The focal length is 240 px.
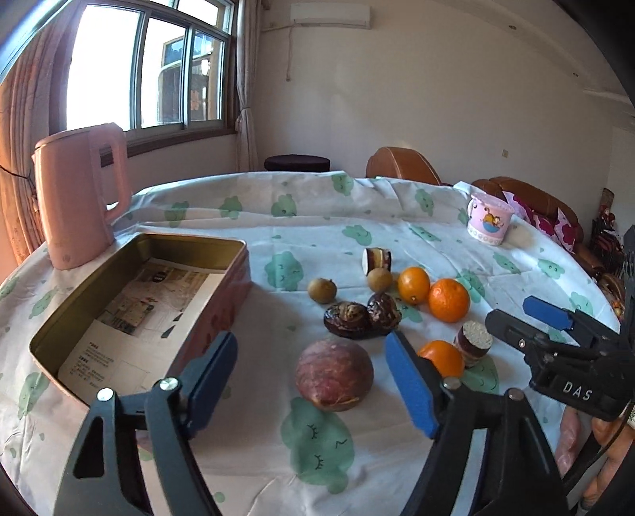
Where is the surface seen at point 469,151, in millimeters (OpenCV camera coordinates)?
(1704, -1296, 1959)

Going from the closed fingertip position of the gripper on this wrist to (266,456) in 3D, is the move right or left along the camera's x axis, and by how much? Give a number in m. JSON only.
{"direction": "left", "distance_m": 0.026}

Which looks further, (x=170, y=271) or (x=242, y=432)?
(x=170, y=271)

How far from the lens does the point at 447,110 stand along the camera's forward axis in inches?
70.48

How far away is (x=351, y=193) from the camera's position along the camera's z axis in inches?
16.77

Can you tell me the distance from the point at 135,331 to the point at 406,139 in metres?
2.605

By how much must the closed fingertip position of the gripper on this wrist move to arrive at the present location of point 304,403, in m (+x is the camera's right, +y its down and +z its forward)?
(-0.004, 0.052, 0.013)

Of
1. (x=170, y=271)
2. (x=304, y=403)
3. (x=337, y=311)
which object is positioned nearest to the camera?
(x=304, y=403)

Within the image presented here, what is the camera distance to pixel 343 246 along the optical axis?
0.329 metres

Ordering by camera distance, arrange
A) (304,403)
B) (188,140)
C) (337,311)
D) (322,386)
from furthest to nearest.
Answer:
(188,140), (337,311), (304,403), (322,386)

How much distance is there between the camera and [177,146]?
1.283m

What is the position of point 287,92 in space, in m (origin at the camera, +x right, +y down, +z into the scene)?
(-0.239, -1.817, 1.962)

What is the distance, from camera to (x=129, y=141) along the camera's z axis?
914 mm

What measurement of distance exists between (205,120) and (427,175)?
1.740 meters

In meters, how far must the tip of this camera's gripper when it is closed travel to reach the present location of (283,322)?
0.080

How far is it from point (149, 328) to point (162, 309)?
2.6 cm

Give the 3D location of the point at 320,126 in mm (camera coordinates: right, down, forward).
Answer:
(98, -1460, 2137)

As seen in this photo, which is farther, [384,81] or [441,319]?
[384,81]

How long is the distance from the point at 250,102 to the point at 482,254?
2359 millimetres

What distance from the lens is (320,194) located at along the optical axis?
417 mm

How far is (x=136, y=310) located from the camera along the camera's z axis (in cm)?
19.5

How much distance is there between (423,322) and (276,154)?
2.511 m

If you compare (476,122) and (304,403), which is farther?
(476,122)

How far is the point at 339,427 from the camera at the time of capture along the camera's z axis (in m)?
0.130

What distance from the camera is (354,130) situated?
2115 mm

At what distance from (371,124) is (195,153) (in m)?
1.674

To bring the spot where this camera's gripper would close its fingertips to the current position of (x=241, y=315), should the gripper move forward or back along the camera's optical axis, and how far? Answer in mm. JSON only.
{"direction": "forward", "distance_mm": 80}
